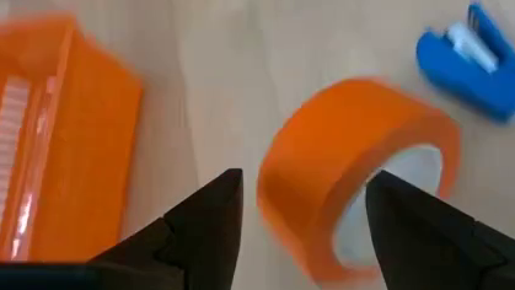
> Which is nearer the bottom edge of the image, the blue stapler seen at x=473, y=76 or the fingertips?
the fingertips
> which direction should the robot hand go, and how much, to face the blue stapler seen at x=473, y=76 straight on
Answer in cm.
right: 5.7 centimeters; up: 2.4 centimeters
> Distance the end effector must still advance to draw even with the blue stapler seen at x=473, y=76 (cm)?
2.9 centimeters
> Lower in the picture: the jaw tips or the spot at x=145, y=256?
the spot at x=145, y=256
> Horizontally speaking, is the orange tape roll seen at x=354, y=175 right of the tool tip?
yes
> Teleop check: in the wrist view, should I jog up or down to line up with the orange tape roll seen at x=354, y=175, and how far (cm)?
up: 0.7 centimeters
